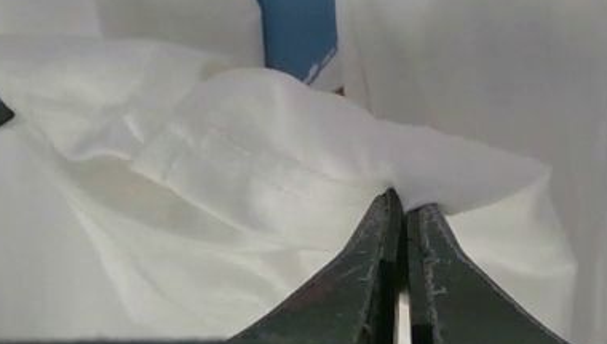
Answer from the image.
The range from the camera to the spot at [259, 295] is 24 cm.
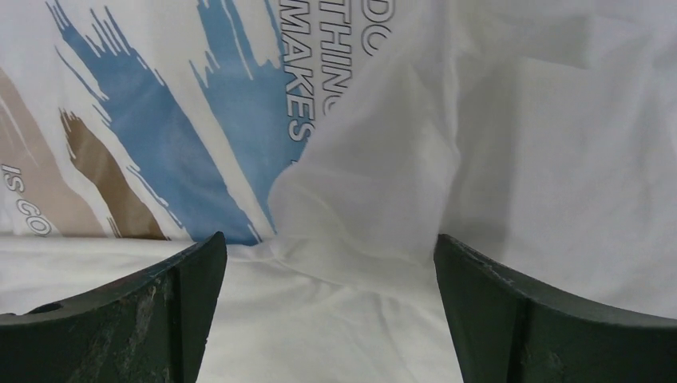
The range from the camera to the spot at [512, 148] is 14 cm.
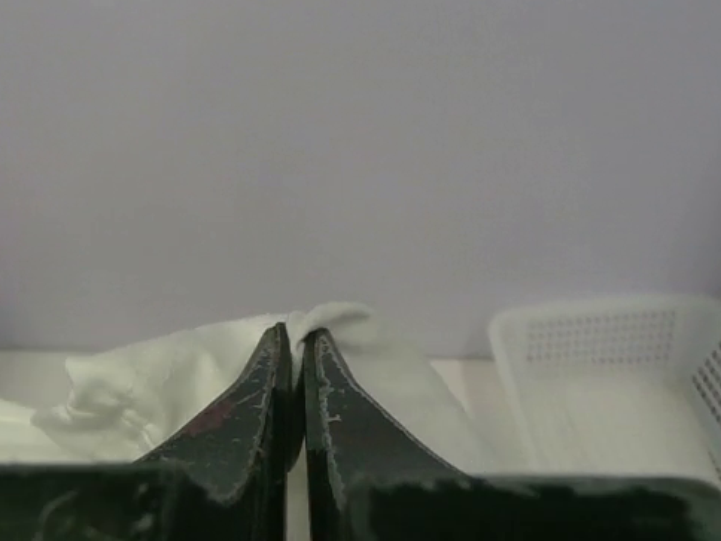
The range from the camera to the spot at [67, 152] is 64 cm.
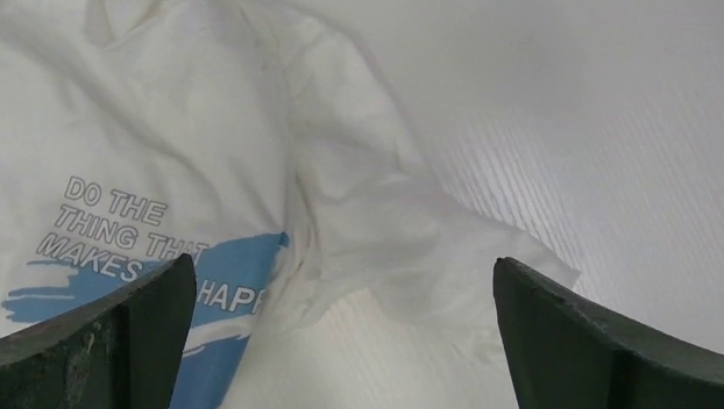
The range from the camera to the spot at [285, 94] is 28 cm.
